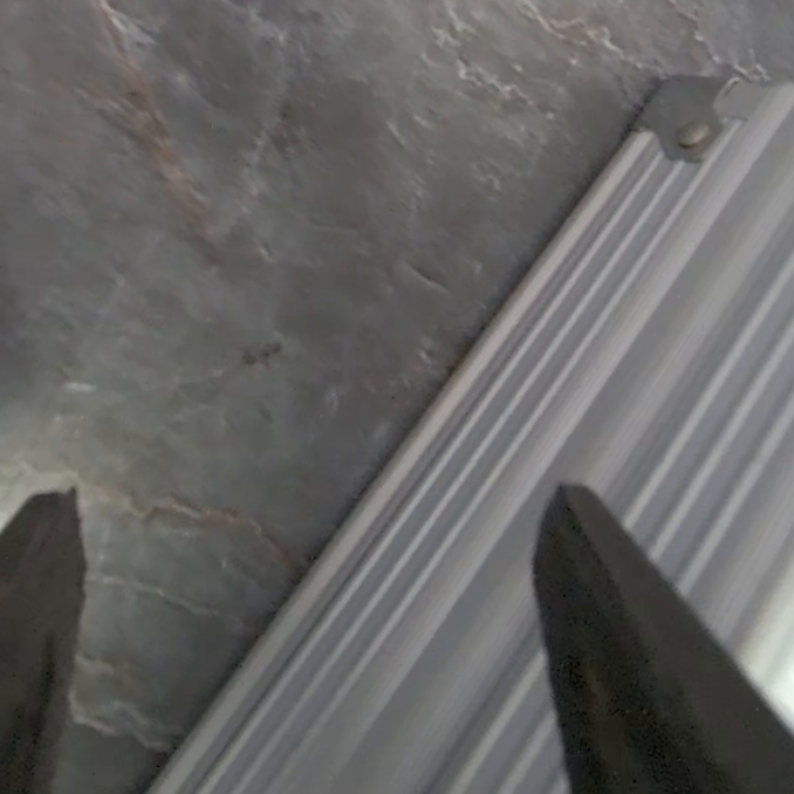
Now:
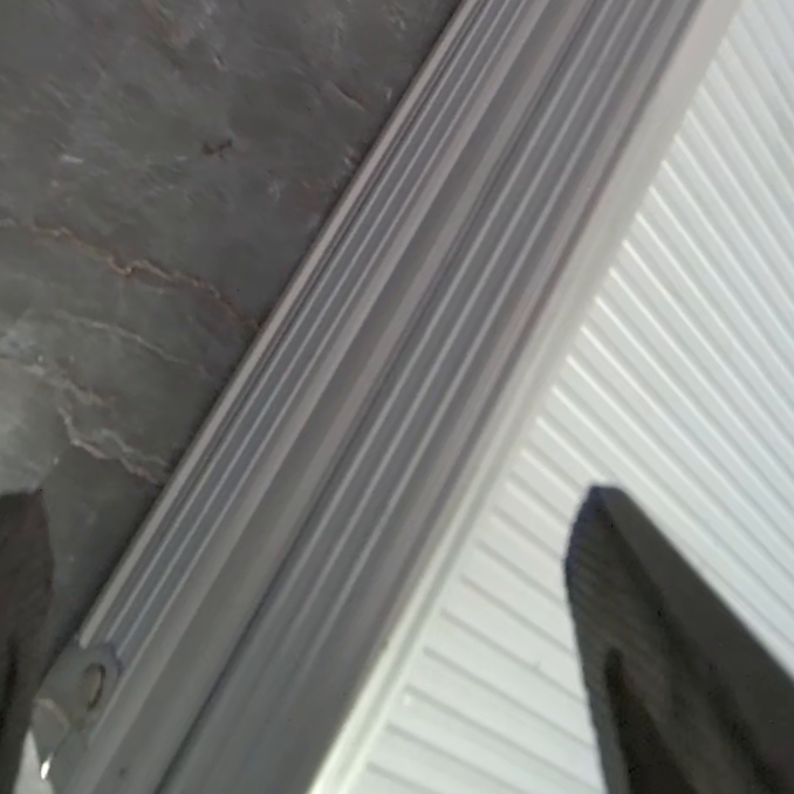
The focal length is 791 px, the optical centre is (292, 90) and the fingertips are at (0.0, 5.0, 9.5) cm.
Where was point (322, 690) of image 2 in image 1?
out of view
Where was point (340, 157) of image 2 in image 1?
[415, 352]
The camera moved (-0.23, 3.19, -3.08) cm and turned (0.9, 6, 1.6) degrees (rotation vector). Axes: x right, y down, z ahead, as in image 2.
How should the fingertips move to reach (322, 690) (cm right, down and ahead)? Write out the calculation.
Same point in image 1: out of view, so can't triangulate
Depth ≈ 11.0 cm
Right of the camera ≈ 0.4 cm
Down from the camera ≈ 7.8 cm
Offset = (right, down, depth) - fingertips = (0.4, 7.8, 11.0) - (0.0, 5.0, 9.5) = (0.4, 2.8, 1.5) cm
If I closed now, would that point be between the fingertips? no
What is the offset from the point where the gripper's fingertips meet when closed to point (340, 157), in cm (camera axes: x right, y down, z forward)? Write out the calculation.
Same point in image 1: (415, 352)
Lens distortion: small
Without the rotation = (415, 352) rotated by (-0.9, -6, -1.6) degrees = (339, 360)
Shift in y = 360 - 157 = 203 px
Pixels from centre = 360 - 90 = 270 px
Depth = (focal length × move down - pixels from centre × move ahead) / shift = (791 × 3.19 - 270 × (-3.08)) / 203 = (2523.29 - (-831.6)) / 203 = 3354.89 / 203 = 16.5 cm
Right of the camera = (x - centre x) × depth / focal length = (340 - 292) × 16.5 / 791 = 1.0 cm
Down from the camera = (y - centre y) × depth / focal length = (157 - 90) × 16.5 / 791 = 1.4 cm
Offset = (right, down, depth) - fingertips = (1.0, 1.4, 16.5) - (0.0, 5.0, 9.5) = (1.0, -3.6, 7.0) cm
If I closed now, would that point be between the fingertips? no
